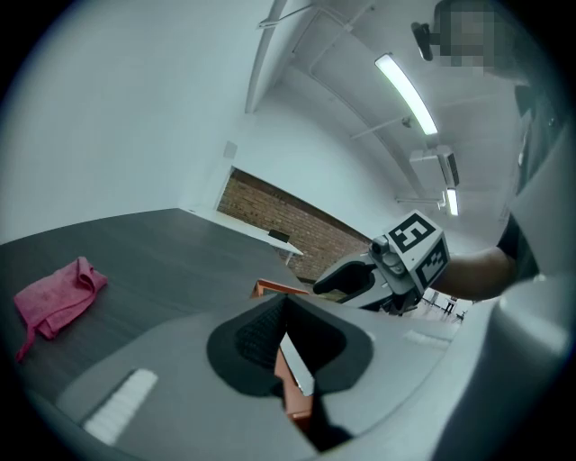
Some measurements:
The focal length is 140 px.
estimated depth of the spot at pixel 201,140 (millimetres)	745
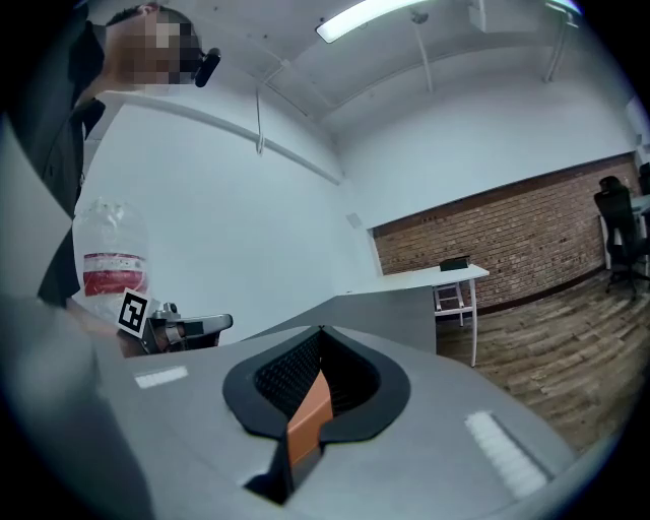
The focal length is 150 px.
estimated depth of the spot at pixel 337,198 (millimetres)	1767
